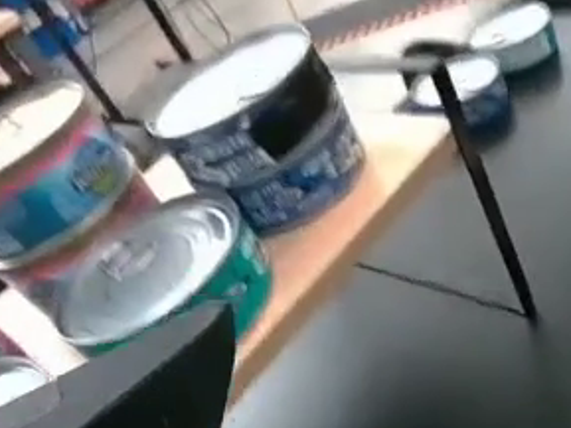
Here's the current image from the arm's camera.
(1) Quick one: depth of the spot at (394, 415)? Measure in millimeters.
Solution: approximately 374 millimeters
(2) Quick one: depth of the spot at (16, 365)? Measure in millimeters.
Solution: approximately 257 millimeters
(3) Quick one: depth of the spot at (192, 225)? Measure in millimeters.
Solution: approximately 282 millimeters
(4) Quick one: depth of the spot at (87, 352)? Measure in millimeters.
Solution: approximately 255 millimeters
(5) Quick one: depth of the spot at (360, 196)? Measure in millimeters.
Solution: approximately 293 millimeters
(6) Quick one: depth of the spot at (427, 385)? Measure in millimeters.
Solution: approximately 378 millimeters
